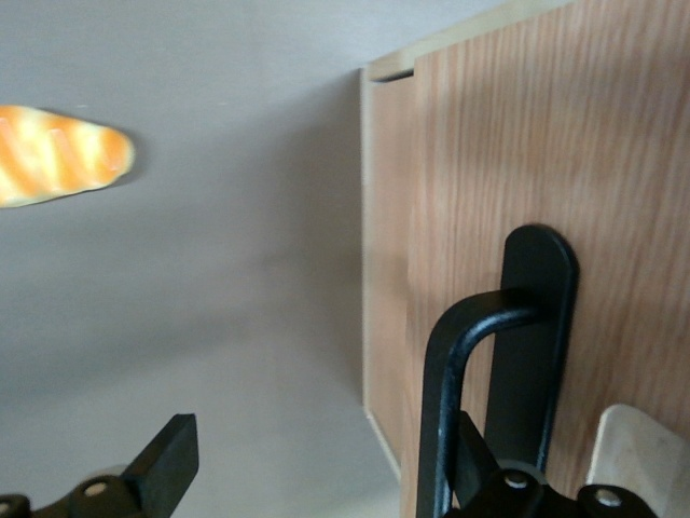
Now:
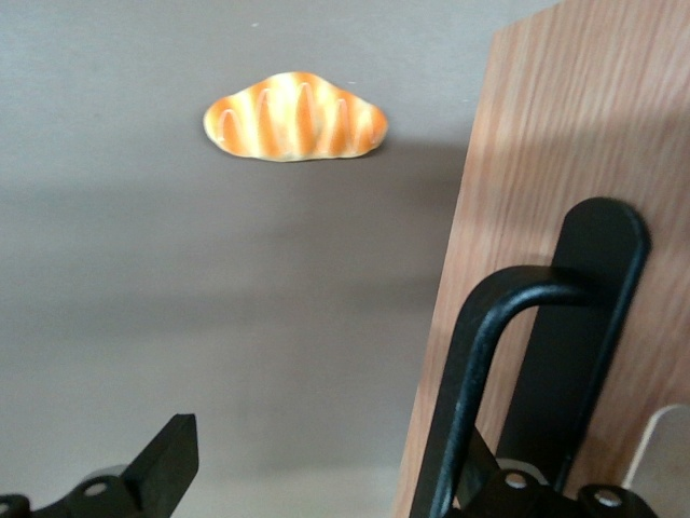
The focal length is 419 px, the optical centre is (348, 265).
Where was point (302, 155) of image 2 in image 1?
[33, 197]
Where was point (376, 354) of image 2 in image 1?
[208, 383]
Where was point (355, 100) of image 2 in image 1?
[77, 127]
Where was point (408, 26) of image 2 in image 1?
[131, 34]
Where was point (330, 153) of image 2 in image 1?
[66, 189]
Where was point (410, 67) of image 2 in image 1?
[148, 79]
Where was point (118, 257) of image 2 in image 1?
out of view
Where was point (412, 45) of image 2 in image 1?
[143, 55]
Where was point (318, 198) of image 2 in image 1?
[86, 235]
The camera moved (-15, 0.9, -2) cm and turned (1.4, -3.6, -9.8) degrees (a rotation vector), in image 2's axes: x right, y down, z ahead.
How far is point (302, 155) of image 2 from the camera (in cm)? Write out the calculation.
Match in image 1: (33, 197)
Lens distortion: small
With the camera's turn undone = (33, 197) rotated by (-1.4, 3.6, 9.8) degrees = (88, 162)
Disparity in x = 88 − 302 = -214 px
Pixels from centre = 88 − 348 = -260 px
Depth = (focal length × move right − pixels from centre × move ahead) / disparity = (419 × (-15) − (-260) × (-2)) / (-214) = (-6285 − 520) / (-214) = -6805 / (-214) = 31.8 cm
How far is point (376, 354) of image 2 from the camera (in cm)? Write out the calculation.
Match in image 1: (208, 383)
Lens distortion: small
With the camera's turn undone = (208, 383) rotated by (-1.4, 3.6, 9.8) degrees = (217, 369)
Disparity in x = 217 − 376 = -159 px
Pixels from centre = 217 − 348 = -131 px
Depth = (focal length × move right − pixels from centre × move ahead) / disparity = (419 × (-15) − (-131) × (-2)) / (-159) = (-6285 − 262) / (-159) = -6547 / (-159) = 41.2 cm
